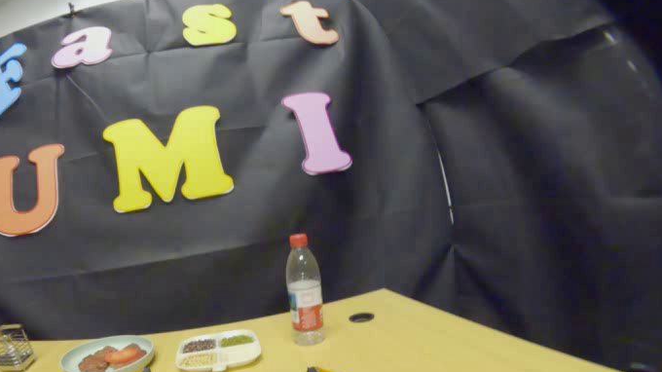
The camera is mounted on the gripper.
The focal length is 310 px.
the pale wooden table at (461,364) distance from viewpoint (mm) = 361
